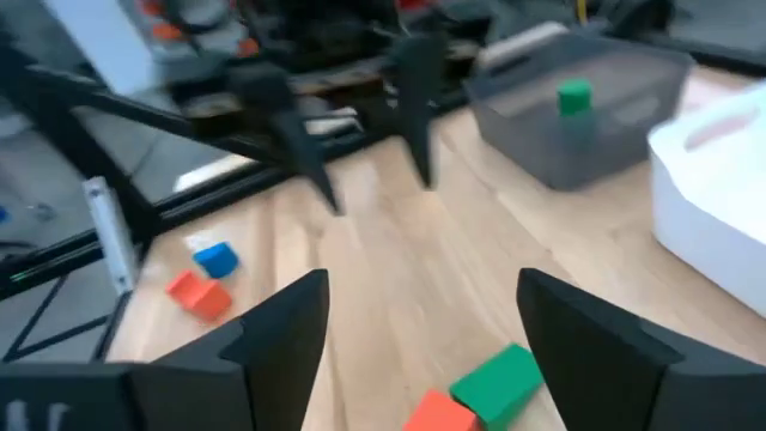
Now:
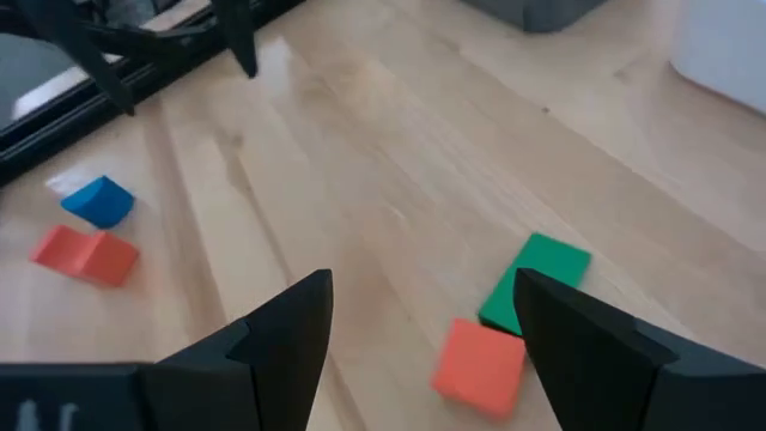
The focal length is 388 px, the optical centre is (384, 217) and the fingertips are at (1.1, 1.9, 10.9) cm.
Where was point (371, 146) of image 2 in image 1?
[414, 256]
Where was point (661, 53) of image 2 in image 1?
[649, 223]
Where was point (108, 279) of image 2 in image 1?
[208, 316]
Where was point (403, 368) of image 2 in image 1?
[393, 423]
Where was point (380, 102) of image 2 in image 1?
[427, 223]
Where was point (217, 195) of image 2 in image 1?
[294, 271]
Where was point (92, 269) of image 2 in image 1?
[200, 307]
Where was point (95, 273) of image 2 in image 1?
[201, 310]
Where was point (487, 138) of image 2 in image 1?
[499, 264]
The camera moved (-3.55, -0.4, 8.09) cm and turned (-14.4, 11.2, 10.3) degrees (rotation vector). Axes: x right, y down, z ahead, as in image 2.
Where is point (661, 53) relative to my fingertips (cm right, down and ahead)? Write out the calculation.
Match in image 1: (649, 223)
Lens distortion: small
With the camera's turn undone = (649, 223) rotated by (14.4, -11.2, -10.3) degrees = (547, 90)
Parallax in x = 547 - 661 = -114 px
Pixels from centre = 547 - 384 = 163 px
Depth = (focal length * move right - pixels from centre * move ahead) / parallax = (388 * (-3.55) - 163 * 8.09) / (-114) = (-1377.4 - 1318.67) / (-114) = -2696.07 / (-114) = 23.6 cm
Right of the camera: about 17.1 cm
Down from the camera: about -10.2 cm
Offset = (right, down, depth) - fingertips = (17.1, -10.2, 23.6) - (1.1, 1.9, 10.9) = (16.0, -12.1, 12.7) cm
Would closing now pinch that exact spot? no
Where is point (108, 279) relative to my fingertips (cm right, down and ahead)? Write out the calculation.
Match in image 1: (208, 316)
Lens distortion: small, but the point shifts too little to triangulate reliably
Depth by eye: about 26.3 cm
Right of the camera: about -19.0 cm
Down from the camera: about 4.3 cm
Offset = (right, down, depth) - fingertips = (-19.0, 4.3, 26.3) - (1.1, 1.9, 10.9) = (-20.1, 2.4, 15.4) cm
Would closing now pinch that exact spot? no
